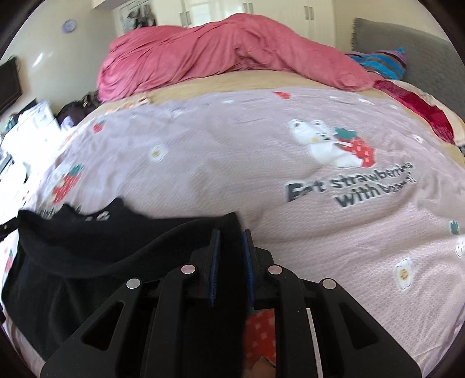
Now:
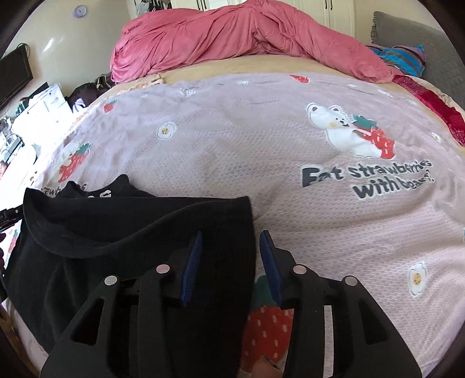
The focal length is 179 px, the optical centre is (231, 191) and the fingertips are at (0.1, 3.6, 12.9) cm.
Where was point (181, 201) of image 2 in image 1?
[177, 221]
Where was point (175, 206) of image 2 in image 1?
[173, 224]
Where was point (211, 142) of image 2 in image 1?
[201, 163]
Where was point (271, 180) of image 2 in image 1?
[258, 197]
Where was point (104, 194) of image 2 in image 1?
[101, 216]
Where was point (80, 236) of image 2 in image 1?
[80, 257]
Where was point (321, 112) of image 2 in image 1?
[303, 128]
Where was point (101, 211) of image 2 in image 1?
[100, 232]
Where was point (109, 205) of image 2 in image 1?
[107, 226]
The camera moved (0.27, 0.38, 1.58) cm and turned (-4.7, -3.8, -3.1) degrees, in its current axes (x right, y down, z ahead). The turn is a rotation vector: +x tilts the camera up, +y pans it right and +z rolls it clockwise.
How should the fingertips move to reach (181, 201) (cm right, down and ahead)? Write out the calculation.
Same point in image 1: (177, 221)
Lens distortion: small
Corrected for the turn = (177, 221) rotated by (4.7, 3.8, 3.1) degrees = (189, 203)
Disparity in x = 189 - 181 = 8 px, too small to triangulate
Estimated depth ~ 16.0 cm
Right of the camera = (x - centre x) * depth / focal length = (181 - 231) * 16.0 / 179 = -4.5 cm
Down from the camera = (y - centre y) * depth / focal length = (201 - 191) * 16.0 / 179 = 0.9 cm
From the fingertips = (right, down, depth) - fingertips = (-4.5, 0.9, 16.0) - (0.1, 3.6, 12.9) = (-4.6, -2.7, 3.1) cm
Between the fingers? no
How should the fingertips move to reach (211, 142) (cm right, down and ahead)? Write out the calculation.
Same point in image 1: (201, 163)
Lens distortion: small
Corrected for the turn = (201, 163) rotated by (4.7, 3.8, 3.1) degrees = (215, 147)
Disparity in y = 147 - 142 = 5 px, too small to triangulate
Estimated depth ~ 22.6 cm
Right of the camera ~ -2.6 cm
Down from the camera ~ -6.4 cm
From the fingertips = (right, down, depth) - fingertips = (-2.6, -6.4, 22.6) - (0.1, 3.6, 12.9) = (-2.7, -10.0, 9.7) cm
Between the fingers? no
